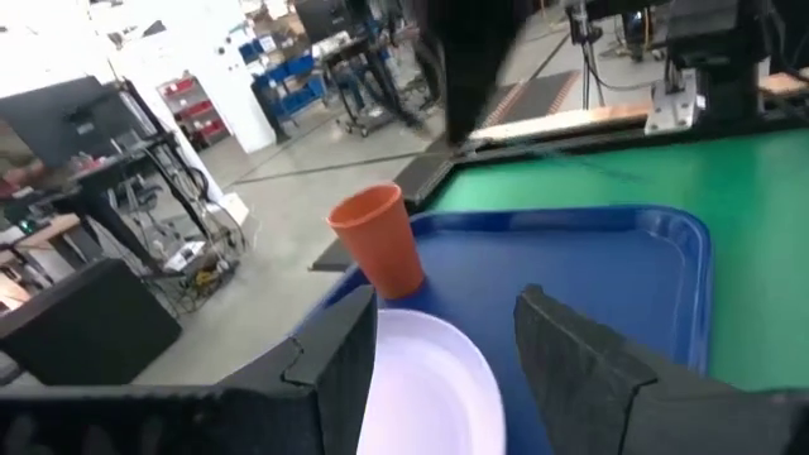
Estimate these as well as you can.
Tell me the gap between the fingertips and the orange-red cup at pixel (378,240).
30.4 centimetres
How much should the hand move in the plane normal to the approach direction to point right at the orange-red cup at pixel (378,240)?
4.1 centimetres left; 9.4 centimetres down
